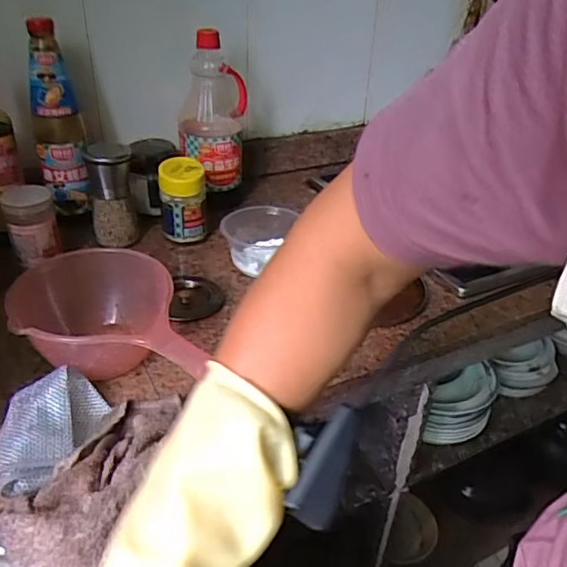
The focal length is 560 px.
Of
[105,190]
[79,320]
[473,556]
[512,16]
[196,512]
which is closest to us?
[512,16]

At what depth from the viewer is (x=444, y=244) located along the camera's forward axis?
25.6 cm

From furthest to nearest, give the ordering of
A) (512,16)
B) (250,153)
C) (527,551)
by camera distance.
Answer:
(250,153) → (527,551) → (512,16)

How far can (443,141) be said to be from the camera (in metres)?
0.236

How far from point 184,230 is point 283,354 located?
50.2cm

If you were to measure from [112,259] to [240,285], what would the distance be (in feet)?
0.576

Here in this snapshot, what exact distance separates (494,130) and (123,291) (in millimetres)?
512

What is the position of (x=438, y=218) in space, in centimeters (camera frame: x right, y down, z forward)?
(7.0, -2.9, 25.0)

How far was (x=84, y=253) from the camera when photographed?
61.3 cm

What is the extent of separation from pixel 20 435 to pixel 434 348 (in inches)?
17.18

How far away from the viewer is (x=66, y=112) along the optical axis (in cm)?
73.3

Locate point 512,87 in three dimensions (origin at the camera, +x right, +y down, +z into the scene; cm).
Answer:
(8.3, -7.1, 20.1)

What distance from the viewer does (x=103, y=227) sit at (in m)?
0.765

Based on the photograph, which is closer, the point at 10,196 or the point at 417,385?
the point at 10,196

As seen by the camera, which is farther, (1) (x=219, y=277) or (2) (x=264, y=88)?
(2) (x=264, y=88)

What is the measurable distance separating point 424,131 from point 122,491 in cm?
33.4

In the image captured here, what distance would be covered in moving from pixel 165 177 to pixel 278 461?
0.529m

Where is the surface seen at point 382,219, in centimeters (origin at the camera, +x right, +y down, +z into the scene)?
(4.8, -3.1, 27.2)

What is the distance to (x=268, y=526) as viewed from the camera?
0.303 meters

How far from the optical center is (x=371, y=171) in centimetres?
27.3

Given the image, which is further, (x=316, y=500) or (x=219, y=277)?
(x=219, y=277)

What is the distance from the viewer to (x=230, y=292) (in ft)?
2.339

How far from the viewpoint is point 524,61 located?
7.65 inches
